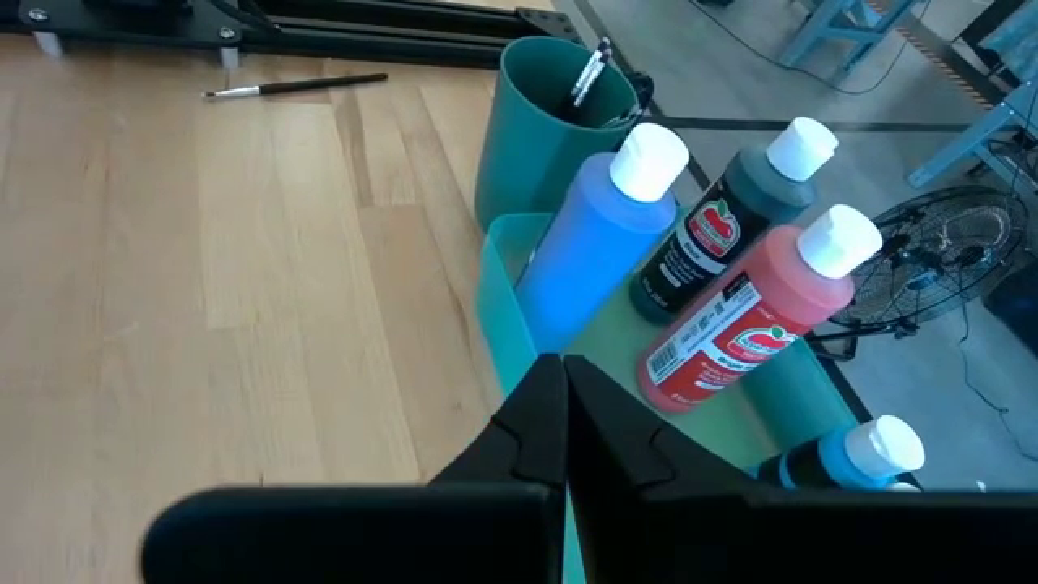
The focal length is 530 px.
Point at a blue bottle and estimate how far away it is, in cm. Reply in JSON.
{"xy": [618, 211], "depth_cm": 23.0}
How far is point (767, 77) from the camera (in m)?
2.75
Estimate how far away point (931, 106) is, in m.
3.25
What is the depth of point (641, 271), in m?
0.39
